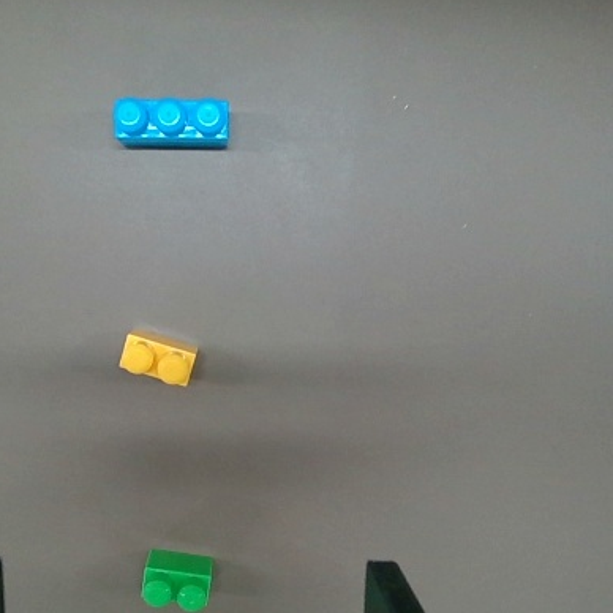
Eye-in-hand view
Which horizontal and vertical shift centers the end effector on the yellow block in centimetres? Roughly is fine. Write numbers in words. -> Five centimetres left, then two centimetres up
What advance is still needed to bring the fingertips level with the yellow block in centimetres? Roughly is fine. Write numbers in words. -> Thirty-seven centimetres
